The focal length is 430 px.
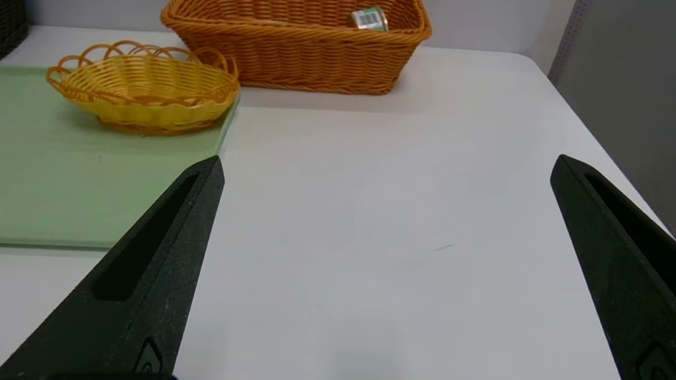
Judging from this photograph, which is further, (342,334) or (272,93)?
(272,93)

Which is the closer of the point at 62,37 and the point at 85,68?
the point at 85,68

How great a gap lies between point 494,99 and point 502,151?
0.375 feet

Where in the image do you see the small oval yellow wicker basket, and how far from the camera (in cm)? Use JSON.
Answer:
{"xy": [145, 88], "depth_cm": 46.7}

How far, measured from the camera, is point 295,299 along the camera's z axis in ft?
0.96

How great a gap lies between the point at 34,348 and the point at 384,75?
46.8cm

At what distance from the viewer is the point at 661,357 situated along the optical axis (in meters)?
0.07

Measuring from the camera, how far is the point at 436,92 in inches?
21.14

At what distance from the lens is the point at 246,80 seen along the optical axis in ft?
1.68

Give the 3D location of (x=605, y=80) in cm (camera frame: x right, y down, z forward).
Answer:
(55.2, -22.7, 86.7)

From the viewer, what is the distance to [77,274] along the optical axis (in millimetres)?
301

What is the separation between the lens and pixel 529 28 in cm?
62.5

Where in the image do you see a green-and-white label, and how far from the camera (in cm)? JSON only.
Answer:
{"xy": [368, 17], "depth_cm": 52.2}

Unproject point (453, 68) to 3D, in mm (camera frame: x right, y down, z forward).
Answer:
(161, -170, 597)

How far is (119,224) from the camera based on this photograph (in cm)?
33.8

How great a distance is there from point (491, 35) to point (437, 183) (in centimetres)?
35.4

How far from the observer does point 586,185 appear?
100 millimetres

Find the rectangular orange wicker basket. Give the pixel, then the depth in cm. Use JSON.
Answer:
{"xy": [295, 30], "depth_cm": 43.9}

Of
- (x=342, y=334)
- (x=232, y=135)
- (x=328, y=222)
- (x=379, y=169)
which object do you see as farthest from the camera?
(x=232, y=135)

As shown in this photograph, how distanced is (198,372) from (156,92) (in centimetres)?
32.2
